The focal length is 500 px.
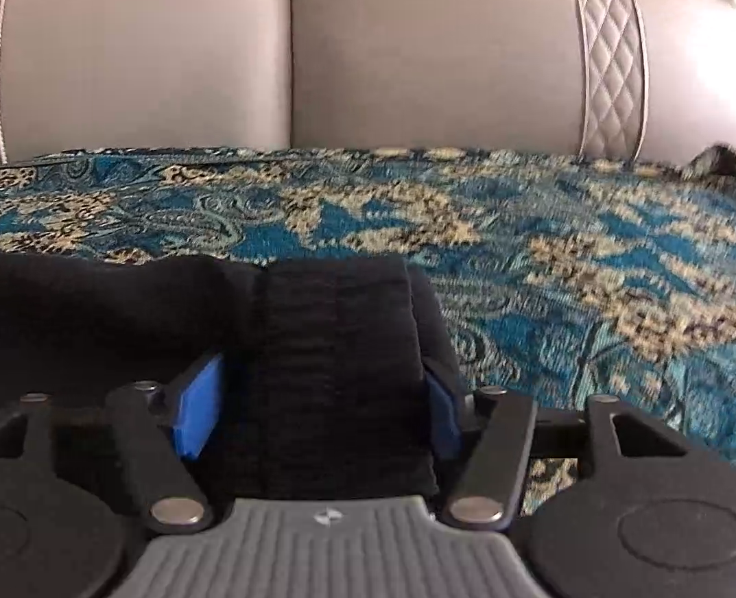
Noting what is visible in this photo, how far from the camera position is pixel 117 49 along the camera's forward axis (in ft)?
1.27

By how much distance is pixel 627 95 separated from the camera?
1.528 ft

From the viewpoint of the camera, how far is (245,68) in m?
0.42

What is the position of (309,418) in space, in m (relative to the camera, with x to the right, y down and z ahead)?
(-0.014, 0.029, 0.122)

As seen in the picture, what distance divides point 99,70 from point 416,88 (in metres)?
0.30

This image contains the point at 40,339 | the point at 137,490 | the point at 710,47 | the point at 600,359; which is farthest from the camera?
the point at 710,47

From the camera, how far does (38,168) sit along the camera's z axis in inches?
15.01

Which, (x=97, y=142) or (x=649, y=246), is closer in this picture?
(x=649, y=246)

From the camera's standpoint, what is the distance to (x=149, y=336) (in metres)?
0.15

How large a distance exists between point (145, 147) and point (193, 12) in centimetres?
13.6

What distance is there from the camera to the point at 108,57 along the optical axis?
386 millimetres

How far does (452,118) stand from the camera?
1.514 feet

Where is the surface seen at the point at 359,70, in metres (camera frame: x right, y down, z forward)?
(-0.006, -0.211, 0.441)

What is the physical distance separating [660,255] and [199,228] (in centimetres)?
27.9

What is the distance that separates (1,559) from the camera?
0.137ft

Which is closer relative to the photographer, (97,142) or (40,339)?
(40,339)

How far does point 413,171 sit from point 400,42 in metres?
0.14

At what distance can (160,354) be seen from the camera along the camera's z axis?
0.15 metres

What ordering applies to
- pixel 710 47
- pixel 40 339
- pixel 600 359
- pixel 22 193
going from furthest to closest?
pixel 710 47 → pixel 22 193 → pixel 600 359 → pixel 40 339

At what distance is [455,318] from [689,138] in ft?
1.58

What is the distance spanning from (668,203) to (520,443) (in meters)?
0.37

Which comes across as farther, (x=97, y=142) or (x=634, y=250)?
(x=97, y=142)

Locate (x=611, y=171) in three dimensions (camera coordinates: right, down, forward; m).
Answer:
(0.239, -0.117, 0.447)
